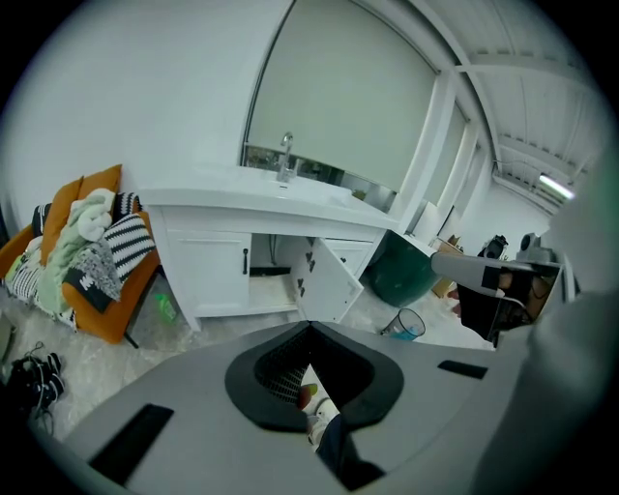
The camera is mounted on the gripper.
1. Need depth of the spot at pixel column 257, row 231 from the camera. (Unit: mm) Roughly is fine.
roughly 487 millimeters
2. Order the open door at column 334, row 280 and the spot at pixel column 383, row 250 by distance to the camera: which is closest?
the open door at column 334, row 280
3. Let me know the depth of the spot at pixel column 267, row 163. (Unit: mm) Roughly is fine.
roughly 953 millimeters
4. Find the depth of the spot at pixel column 335, row 148. (Unit: mm) Roughly is fine.
roughly 978 millimeters
5. How far is the spot at pixel column 335, row 148 away from the open door at column 334, row 280, in mm? Roughly is fine.
roughly 1009 millimeters
6. what depth is the spot at pixel column 388, row 157 at
(Unit: mm) Roughly is fine.
roughly 1135 millimeters
